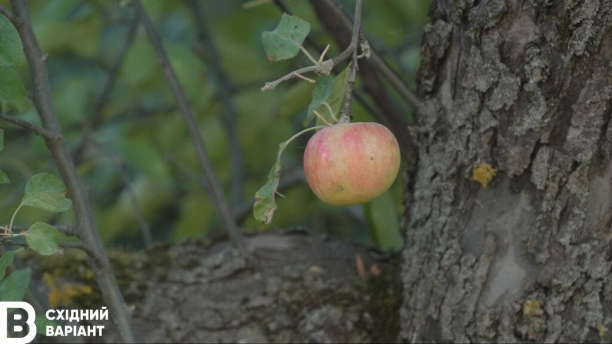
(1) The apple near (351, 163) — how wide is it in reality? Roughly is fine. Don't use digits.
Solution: seven centimetres
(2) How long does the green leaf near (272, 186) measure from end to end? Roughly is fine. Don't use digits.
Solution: seven centimetres
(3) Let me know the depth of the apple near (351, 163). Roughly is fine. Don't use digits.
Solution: eighty-eight centimetres
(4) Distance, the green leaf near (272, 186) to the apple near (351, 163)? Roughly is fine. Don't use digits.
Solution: six centimetres
